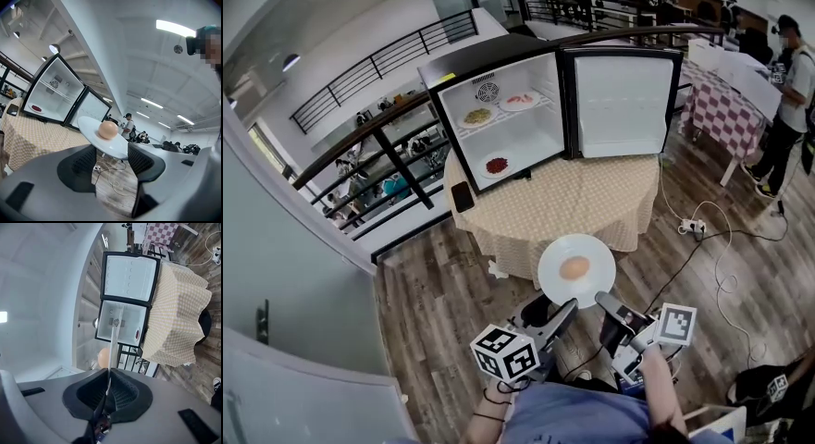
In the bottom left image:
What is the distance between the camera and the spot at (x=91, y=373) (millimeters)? About 87 mm
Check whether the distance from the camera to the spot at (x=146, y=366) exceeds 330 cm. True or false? False
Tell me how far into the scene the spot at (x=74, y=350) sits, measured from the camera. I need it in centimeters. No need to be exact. About 182 cm
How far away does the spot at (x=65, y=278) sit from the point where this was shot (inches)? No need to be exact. About 59 in
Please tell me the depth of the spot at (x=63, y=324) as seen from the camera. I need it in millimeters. About 1655 mm
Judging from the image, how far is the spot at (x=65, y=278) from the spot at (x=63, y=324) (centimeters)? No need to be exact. About 131 cm
